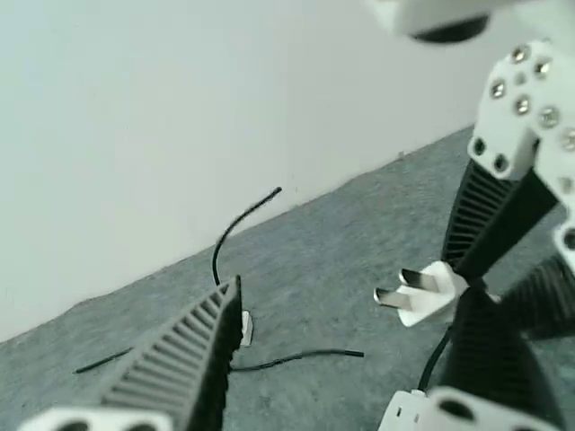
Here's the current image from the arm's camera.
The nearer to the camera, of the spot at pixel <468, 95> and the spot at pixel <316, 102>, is the spot at pixel <316, 102>.
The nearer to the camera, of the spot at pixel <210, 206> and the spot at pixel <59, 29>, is the spot at pixel <59, 29>.
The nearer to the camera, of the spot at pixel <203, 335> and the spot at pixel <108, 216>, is the spot at pixel <203, 335>.
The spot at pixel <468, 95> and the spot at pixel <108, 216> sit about 57 cm from each other.
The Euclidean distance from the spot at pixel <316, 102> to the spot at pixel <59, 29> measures 30 cm.
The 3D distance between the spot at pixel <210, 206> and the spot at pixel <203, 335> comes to 45 cm.
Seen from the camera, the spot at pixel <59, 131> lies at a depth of 43 cm.
